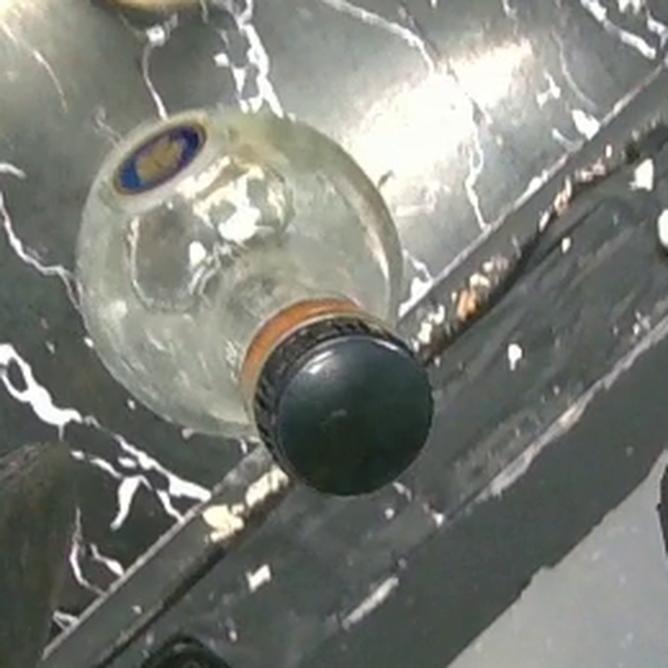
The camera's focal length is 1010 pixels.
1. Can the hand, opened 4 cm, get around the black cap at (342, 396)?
Yes
